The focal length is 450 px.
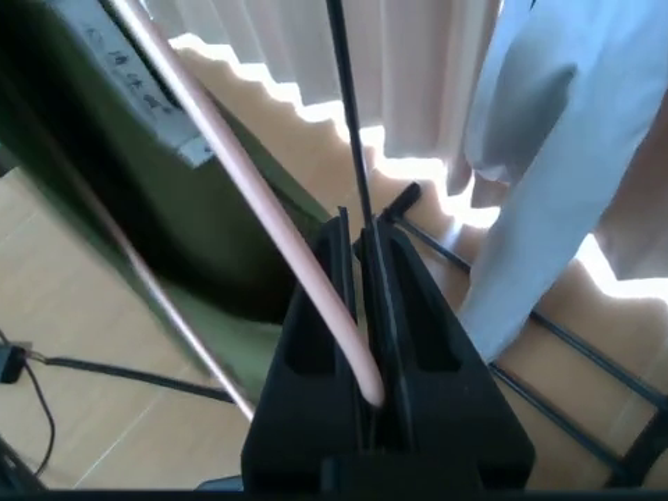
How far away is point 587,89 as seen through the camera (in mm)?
217

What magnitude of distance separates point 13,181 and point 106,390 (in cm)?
86.8

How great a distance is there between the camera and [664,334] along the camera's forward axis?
0.936 meters

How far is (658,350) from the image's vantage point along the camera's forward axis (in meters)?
0.928

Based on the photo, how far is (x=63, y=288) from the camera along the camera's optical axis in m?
1.297

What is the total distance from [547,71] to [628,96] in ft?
0.127

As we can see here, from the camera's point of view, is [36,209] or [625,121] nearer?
[625,121]

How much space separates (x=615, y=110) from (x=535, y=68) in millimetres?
45

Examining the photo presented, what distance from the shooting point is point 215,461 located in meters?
1.034

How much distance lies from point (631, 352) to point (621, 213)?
0.937 feet

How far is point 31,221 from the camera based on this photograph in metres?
1.422

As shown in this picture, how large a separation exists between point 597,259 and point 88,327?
1.294m

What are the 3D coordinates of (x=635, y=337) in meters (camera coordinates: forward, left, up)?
(0.944, -0.621, -0.179)

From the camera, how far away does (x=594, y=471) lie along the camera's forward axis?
0.866 m

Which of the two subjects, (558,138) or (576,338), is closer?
(558,138)

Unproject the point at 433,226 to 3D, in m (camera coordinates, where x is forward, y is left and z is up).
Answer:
(1.134, -0.246, 0.061)

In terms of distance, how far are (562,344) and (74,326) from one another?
48.64 inches

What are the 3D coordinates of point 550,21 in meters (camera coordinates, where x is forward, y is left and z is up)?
(0.221, -0.105, 0.111)

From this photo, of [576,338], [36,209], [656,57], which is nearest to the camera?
[656,57]

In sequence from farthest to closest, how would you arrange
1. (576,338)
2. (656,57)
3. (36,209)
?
(36,209) → (576,338) → (656,57)

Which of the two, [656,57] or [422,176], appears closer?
[656,57]

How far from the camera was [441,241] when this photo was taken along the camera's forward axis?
1.102m

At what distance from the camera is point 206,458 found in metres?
1.040
